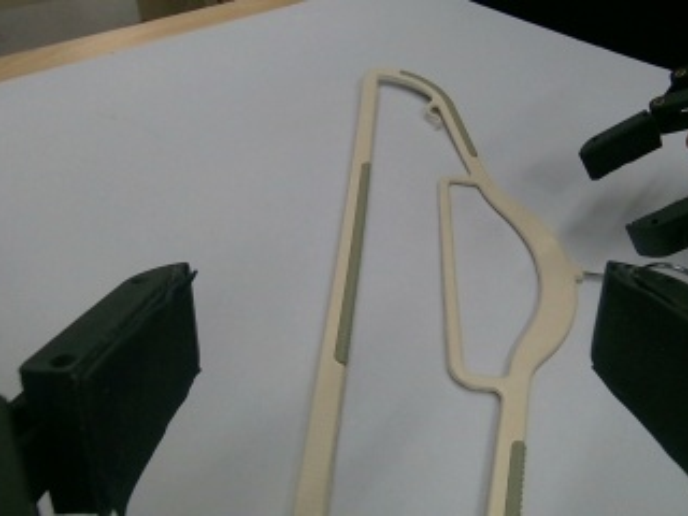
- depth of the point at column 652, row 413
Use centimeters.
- 7.8cm
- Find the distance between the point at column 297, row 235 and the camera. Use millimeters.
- 261mm
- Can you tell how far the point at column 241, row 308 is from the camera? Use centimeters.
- 22.4cm
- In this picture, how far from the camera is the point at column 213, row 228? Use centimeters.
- 26.0cm
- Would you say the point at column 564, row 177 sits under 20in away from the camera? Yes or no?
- Yes
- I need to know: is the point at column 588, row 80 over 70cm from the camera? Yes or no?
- No
